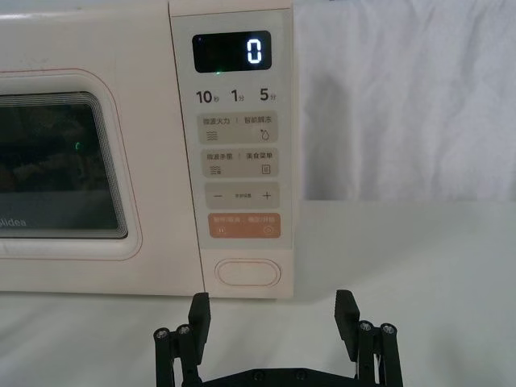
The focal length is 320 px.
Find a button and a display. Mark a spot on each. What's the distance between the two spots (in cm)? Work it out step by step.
Button: pixel (247, 272), depth ≈ 27.8 cm
Display: pixel (232, 51), depth ≈ 21.0 cm
Gap across the image ≈ 16.3 cm
Depth gap = 27.8 - 21.0 = 6.8 cm
Straight-line distance = sqrt(gap across the image^2 + depth gap^2) = sqrt(16.3^2 + 6.8^2) = 17.7 cm
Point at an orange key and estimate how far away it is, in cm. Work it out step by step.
Position in the image: (245, 225)
Edge pixels: (209, 225), (280, 225)
Size in pixels = 280 - 209 = 71 px
Real size ≈ 5.8 cm
Distance = focal length * real size / size in pixels = 320 * 5.8 / 71 = 26.1 cm
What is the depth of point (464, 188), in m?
0.561
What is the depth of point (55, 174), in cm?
26.5
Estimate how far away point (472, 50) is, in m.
0.482
